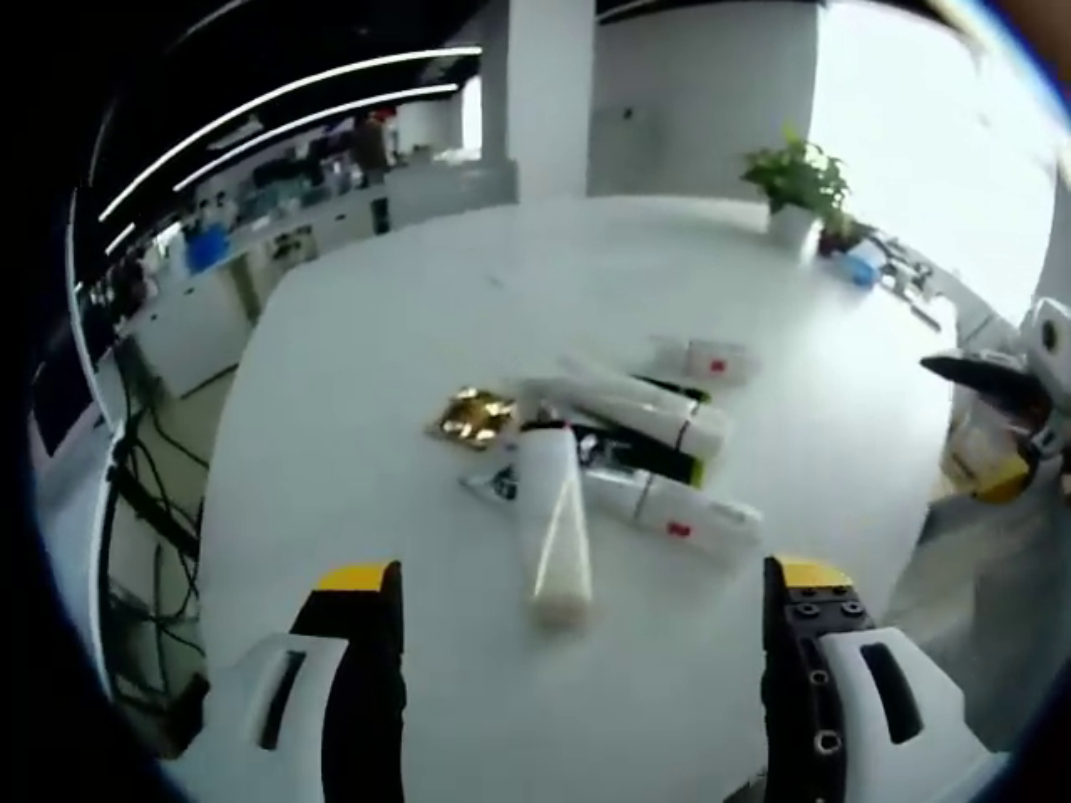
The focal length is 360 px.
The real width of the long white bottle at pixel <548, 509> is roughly 3.8 centimeters.
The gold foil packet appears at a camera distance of 30.1 centimeters.
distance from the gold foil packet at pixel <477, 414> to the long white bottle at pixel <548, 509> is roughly 13.6 centimeters
